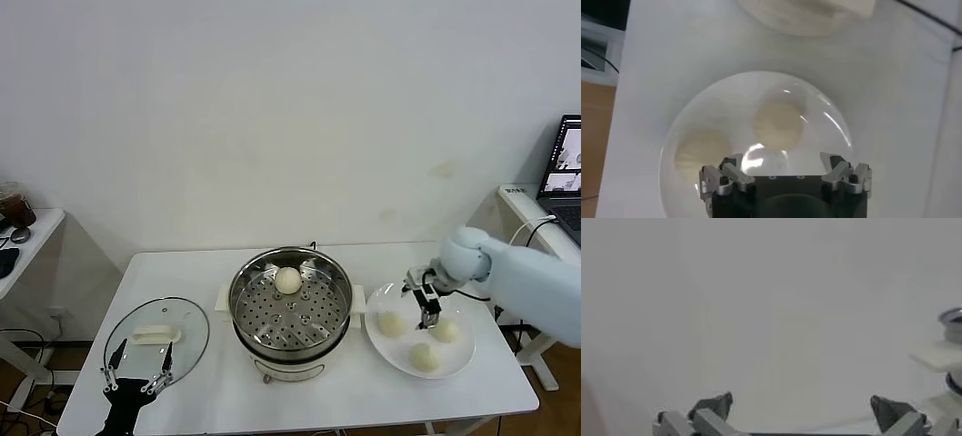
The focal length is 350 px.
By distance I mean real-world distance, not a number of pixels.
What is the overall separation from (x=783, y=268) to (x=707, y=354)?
0.224m

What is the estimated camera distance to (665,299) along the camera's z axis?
0.686m

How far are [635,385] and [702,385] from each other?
134 mm

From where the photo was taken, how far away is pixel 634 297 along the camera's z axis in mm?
688

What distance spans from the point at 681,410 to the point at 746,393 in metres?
0.139

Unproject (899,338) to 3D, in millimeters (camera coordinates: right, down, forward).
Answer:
(255, 24, 680)

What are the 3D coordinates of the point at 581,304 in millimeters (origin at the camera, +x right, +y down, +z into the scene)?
(-369, -45, 695)

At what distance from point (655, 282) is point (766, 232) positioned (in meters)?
0.234

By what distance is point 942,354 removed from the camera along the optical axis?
32.4 cm

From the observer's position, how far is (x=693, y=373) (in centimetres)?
70.7

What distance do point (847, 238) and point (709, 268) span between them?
0.880 feet

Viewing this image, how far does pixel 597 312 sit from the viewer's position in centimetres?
69.6

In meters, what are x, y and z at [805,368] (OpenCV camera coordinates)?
(0.068, 0.083, 0.696)

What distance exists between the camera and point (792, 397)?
2.315 ft

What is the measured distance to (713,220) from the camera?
0.659 metres

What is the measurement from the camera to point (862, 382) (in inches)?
27.38

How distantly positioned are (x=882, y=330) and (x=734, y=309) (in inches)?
11.51

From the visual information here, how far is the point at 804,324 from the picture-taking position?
0.682 metres
